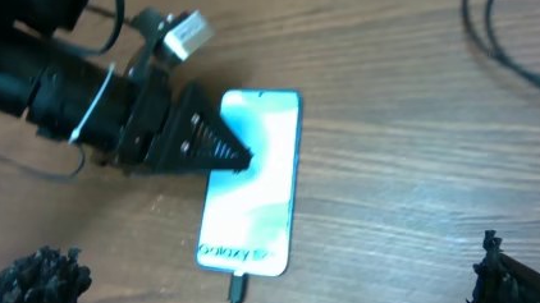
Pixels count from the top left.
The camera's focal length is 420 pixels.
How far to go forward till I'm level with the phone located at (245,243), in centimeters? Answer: 19.4 cm
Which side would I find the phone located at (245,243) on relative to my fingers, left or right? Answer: Left
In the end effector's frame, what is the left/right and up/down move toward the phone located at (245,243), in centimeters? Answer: Left: 2.9 cm, down: 16.0 cm
